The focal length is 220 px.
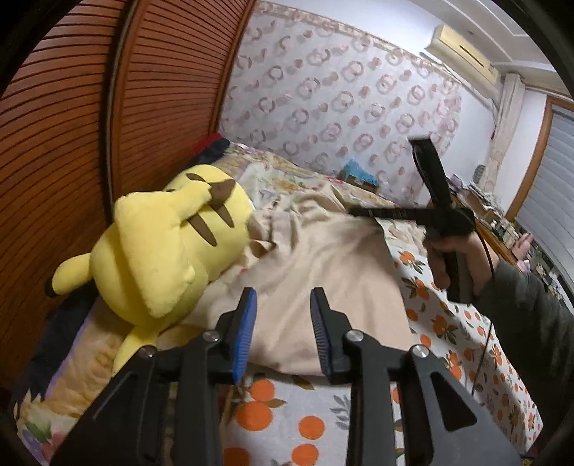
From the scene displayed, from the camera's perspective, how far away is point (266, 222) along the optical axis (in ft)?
0.719

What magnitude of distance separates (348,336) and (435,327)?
22.5 cm

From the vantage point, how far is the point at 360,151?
1881mm

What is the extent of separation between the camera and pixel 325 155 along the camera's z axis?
1.945 m

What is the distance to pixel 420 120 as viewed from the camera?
158.2cm

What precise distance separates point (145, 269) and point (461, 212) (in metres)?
0.377

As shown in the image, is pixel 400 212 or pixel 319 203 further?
pixel 319 203

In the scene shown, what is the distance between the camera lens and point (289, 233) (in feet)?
0.673

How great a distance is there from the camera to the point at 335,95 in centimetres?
161.1

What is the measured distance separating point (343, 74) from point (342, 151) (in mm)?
753

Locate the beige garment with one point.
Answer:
[348,272]

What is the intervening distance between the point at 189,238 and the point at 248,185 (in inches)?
22.81

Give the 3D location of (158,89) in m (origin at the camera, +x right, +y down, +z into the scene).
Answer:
(-0.373, -0.440, 0.455)

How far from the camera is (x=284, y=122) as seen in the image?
180.3 centimetres

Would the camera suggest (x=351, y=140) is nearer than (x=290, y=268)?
No

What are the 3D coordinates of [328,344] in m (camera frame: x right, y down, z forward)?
(0.016, 0.041, 0.076)

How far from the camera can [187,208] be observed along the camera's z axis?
32.5cm

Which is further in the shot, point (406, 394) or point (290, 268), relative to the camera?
point (290, 268)
